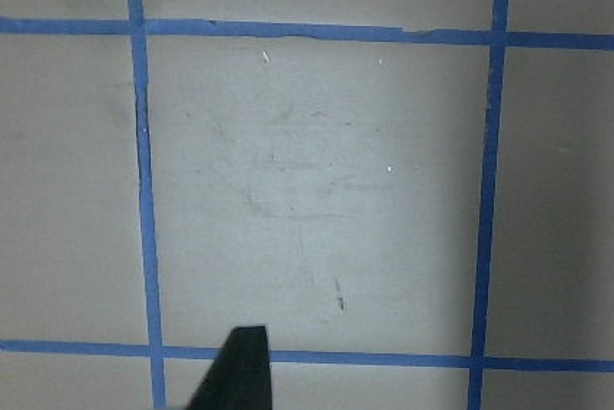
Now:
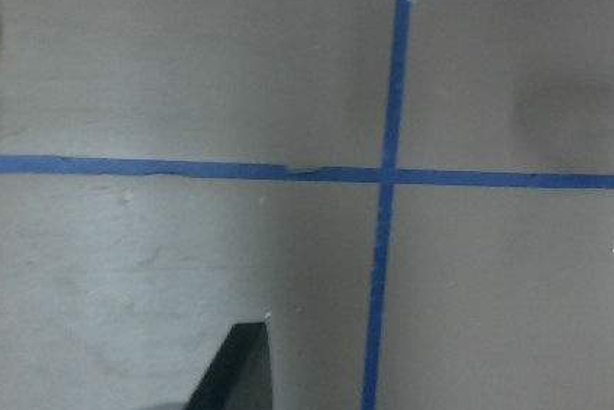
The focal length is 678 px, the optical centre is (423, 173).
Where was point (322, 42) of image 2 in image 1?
out of view
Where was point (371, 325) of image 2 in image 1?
[483, 184]
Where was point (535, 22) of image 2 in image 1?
out of view
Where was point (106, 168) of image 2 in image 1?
[246, 31]
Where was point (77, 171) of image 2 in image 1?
[222, 34]
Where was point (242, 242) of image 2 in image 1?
[363, 101]
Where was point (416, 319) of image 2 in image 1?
[527, 180]
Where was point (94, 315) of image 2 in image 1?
[241, 162]
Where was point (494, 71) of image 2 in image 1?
out of view
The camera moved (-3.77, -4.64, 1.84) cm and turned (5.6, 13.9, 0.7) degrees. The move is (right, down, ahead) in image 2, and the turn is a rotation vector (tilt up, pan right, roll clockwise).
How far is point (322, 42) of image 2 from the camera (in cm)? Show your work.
In image 1: out of view, so can't triangulate
Depth by eye ≈ 40.9 cm
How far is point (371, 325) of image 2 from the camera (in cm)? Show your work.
In image 1: (483, 184)
Lens distortion: small
Corrected for the turn = (483, 184) rotated by (-5.6, -13.9, -0.7) degrees = (318, 252)
Parallax in y = 252 - 325 = -73 px
Pixels from centre = 252 - 173 = 79 px
Depth = (focal length * move down - pixels from centre * move ahead) / parallax = (678 * (-4.64) - 79 * 1.84) / (-73) = (-3145.92 - 145.36) / (-73) = -3291.28 / (-73) = 45.1 cm
